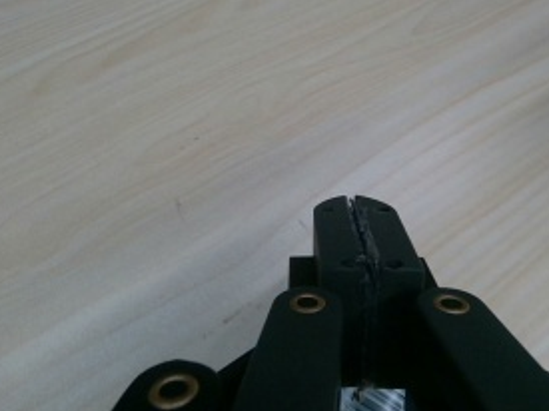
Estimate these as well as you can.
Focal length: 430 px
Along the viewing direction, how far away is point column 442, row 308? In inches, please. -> Somewhere near 2.7 in.
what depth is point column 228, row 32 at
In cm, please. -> About 23.5 cm.
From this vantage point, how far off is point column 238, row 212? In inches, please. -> 7.3 in, roughly.
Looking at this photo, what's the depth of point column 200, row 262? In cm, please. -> Roughly 17.5 cm from the viewpoint.
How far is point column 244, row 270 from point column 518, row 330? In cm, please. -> Around 11.0 cm.
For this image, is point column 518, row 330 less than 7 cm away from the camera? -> No
